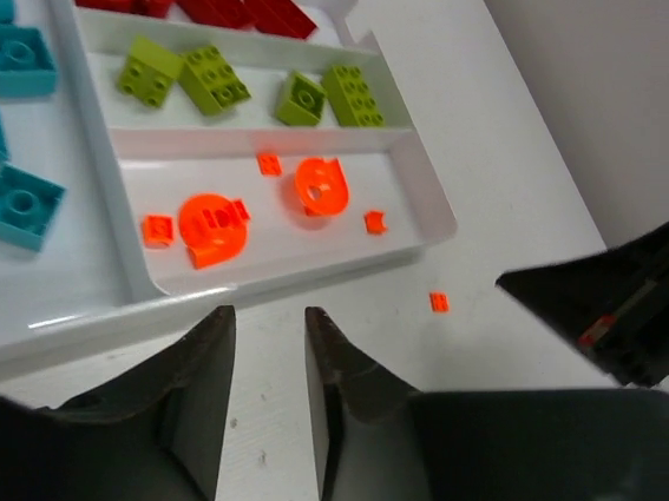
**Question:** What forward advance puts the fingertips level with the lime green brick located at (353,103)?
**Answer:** about 267 millimeters

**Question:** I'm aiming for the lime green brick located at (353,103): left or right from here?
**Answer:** right

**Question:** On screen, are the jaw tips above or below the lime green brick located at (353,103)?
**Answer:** below

